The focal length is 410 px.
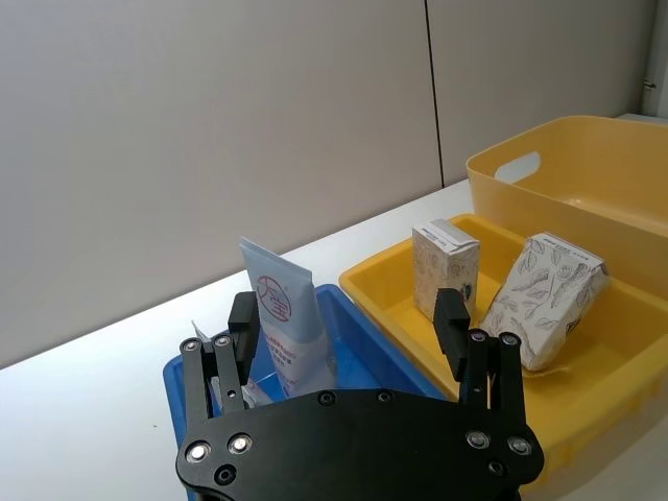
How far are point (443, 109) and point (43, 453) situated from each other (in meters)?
0.700

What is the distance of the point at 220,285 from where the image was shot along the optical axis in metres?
0.626

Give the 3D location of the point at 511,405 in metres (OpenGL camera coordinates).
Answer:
(0.061, -0.052, -0.139)

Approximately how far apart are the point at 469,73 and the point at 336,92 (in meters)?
0.233

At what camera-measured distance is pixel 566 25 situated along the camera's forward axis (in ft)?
2.240

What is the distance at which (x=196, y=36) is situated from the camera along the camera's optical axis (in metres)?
0.484

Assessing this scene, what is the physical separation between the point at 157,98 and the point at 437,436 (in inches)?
20.29

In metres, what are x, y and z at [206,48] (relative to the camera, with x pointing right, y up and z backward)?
(-0.154, 0.247, -0.494)

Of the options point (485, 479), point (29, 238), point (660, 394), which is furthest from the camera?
point (29, 238)

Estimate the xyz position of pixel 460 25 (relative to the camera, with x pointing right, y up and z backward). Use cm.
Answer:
(19.0, 33.6, -60.5)

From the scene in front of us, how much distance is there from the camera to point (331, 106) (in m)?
0.593

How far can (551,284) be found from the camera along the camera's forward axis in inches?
14.06

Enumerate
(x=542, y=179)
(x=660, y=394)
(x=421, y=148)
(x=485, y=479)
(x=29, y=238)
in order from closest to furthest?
1. (x=485, y=479)
2. (x=660, y=394)
3. (x=29, y=238)
4. (x=542, y=179)
5. (x=421, y=148)

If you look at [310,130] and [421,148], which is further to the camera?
[421,148]

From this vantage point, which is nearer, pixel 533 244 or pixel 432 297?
pixel 533 244

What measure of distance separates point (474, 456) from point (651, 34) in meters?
1.008

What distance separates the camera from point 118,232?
0.550m

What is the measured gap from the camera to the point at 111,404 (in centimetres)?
46.2

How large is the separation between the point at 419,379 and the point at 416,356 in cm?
2.0

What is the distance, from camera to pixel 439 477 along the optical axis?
0.104 m

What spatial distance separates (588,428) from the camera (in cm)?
26.6

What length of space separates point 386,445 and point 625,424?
1.075ft

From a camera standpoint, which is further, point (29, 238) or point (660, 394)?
point (29, 238)
